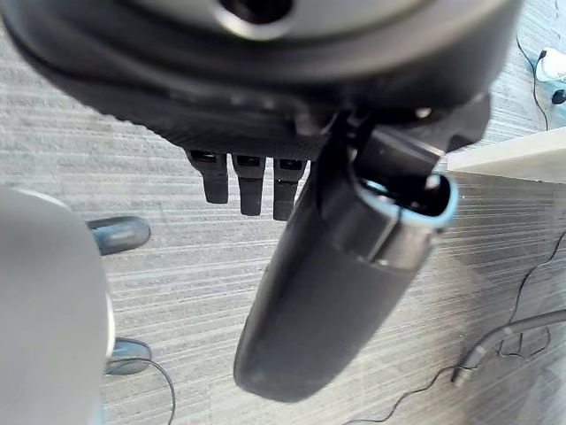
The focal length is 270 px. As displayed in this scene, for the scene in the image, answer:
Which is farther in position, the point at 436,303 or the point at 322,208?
the point at 436,303

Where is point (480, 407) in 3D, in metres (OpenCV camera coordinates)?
(0.786, 0.780, 1.120)

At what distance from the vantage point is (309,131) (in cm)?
5.9

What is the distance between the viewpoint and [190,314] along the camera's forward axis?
56.8cm

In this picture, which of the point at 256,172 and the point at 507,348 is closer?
the point at 256,172

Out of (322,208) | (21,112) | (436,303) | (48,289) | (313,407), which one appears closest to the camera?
(322,208)

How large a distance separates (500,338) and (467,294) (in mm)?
192

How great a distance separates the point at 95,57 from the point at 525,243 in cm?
163.6

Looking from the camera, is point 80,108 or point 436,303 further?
point 436,303

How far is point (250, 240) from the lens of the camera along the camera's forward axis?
2.053 ft

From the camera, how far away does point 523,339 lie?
4.119 feet

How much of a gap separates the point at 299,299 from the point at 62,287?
0.112m

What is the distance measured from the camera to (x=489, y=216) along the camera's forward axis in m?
1.127

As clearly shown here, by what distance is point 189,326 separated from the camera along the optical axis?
1.864 ft

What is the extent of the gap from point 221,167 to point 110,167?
49.2cm

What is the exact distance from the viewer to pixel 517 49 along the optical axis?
4.218ft

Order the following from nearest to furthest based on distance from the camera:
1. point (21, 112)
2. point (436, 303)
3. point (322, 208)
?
point (322, 208)
point (21, 112)
point (436, 303)

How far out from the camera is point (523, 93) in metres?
1.293

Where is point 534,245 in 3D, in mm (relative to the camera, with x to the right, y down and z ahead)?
(1149, 110, 1274)

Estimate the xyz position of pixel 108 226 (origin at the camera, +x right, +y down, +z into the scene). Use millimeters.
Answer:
(-330, 6, 475)

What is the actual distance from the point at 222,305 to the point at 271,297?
0.576 metres

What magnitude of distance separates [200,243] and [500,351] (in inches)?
53.66

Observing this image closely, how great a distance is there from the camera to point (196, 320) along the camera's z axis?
22.58 inches
